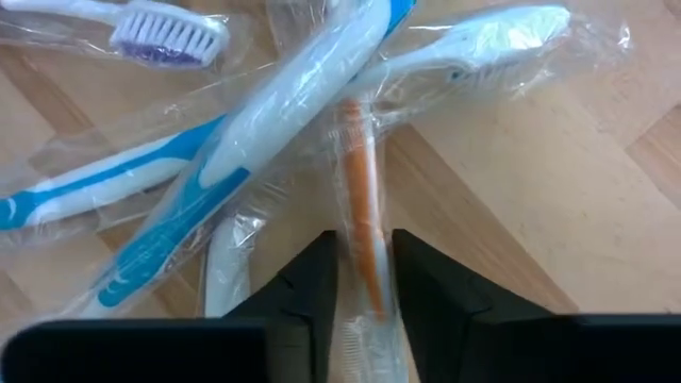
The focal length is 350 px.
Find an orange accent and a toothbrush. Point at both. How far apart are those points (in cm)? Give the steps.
Orange accent: pixel (355, 163), depth ≈ 9.9 cm
Toothbrush: pixel (289, 100), depth ≈ 8.9 cm
Offset across the image ≈ 2.3 cm
Depth offset = 9.9 - 8.9 = 1.0 cm
Distance = √(offset across the image² + depth offset²) = √(2.3² + 1.0²) = 2.5 cm
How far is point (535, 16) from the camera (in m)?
0.10
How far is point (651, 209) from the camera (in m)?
0.11
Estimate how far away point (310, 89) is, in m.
0.09
